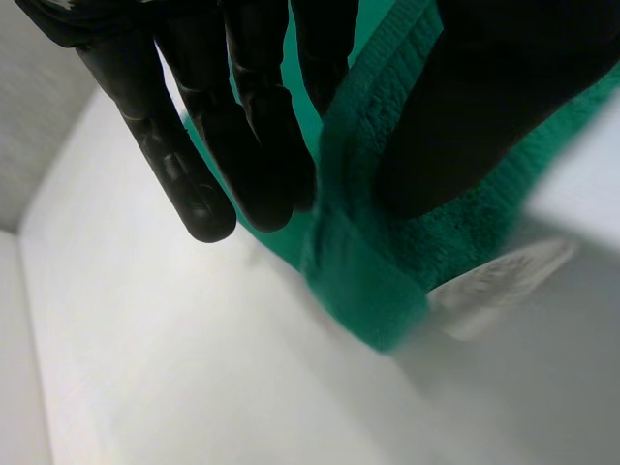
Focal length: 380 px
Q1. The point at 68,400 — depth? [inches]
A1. 13.3

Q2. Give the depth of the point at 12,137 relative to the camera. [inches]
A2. 23.5

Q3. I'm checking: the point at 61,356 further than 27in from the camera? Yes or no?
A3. no

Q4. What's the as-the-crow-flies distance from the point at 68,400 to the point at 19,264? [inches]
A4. 13.0

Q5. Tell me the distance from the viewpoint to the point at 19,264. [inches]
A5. 22.2

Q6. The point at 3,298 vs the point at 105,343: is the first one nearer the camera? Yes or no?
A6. no

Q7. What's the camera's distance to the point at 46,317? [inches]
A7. 17.2

